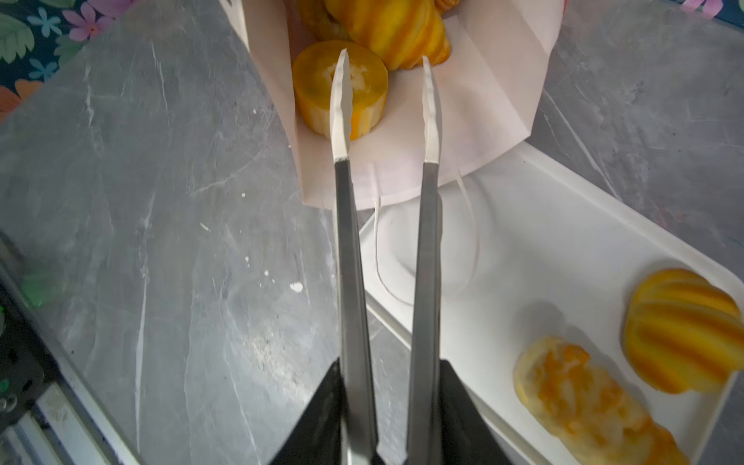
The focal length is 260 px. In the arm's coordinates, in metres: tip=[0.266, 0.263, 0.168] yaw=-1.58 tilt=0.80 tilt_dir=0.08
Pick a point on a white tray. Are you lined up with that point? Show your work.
White tray: at (569, 249)
Spot straight below the gripper: (386, 373)
Error right in the picture ~ 0.159 m
Error up in the picture ~ 0.074 m
Picture right, in the arm's axes = (cos(yaw), sin(yaw)) = (cos(-1.58), sin(-1.58)) = (-0.009, -1.000)
Picture up, in the arm's axes = (-sin(yaw), cos(yaw)) = (1.000, -0.009)
Move = error right * picture right + error up * picture up = 0.159 * (-0.009, -1.000) + 0.074 * (1.000, -0.009) = (0.073, -0.160) m
Target = tip + move = (0.266, 0.263) + (0.073, -0.160) = (0.339, 0.103) m
Distance to move = sqrt(0.073**2 + (-0.160)**2) = 0.176 m
Lined up (within 0.02 m)? 0.176 >= 0.02, so no
